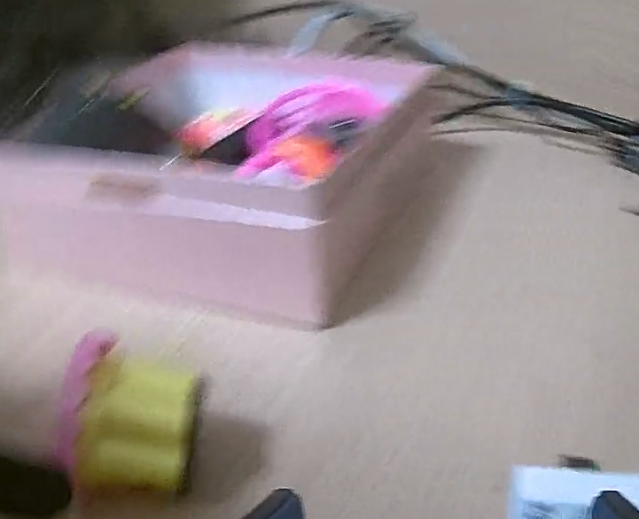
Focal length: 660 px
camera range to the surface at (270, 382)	26 centimetres.
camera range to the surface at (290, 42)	54 centimetres.
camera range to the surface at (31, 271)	34 centimetres.
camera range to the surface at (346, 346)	28 centimetres.
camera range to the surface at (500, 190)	40 centimetres.
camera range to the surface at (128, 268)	31 centimetres.
